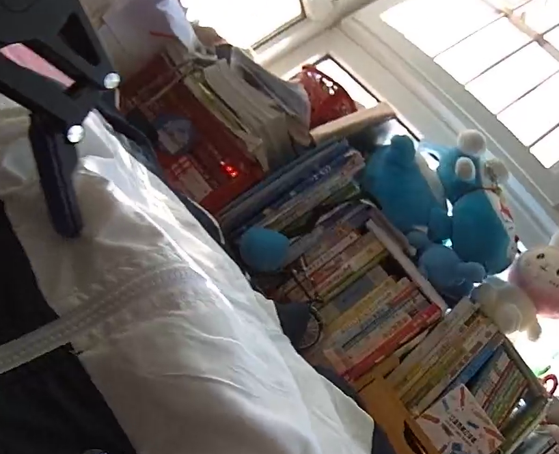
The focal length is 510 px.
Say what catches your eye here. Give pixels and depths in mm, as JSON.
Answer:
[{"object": "bookshelf", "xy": [404, 300], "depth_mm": 819}]

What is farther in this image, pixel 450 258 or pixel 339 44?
pixel 339 44

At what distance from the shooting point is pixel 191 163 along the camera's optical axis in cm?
90.0

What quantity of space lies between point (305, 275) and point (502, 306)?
0.345 m

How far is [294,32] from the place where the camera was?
1216 millimetres

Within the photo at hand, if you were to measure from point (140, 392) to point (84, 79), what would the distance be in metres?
0.122

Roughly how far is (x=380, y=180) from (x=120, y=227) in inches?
27.99

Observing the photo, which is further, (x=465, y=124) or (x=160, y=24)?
(x=465, y=124)

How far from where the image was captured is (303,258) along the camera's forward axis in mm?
862

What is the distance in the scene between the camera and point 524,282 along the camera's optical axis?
856 mm

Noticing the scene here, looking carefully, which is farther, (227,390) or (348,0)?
(348,0)

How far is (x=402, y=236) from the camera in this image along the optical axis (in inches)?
33.75

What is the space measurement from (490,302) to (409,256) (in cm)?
16.4

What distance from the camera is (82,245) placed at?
0.666 feet

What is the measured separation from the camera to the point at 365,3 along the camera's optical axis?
1.236 meters

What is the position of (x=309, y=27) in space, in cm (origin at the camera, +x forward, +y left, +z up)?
(122.3, -7.3, 50.7)

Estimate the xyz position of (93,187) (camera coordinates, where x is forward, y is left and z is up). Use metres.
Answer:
(0.219, 0.082, 0.020)

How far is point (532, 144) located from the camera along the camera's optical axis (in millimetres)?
1161
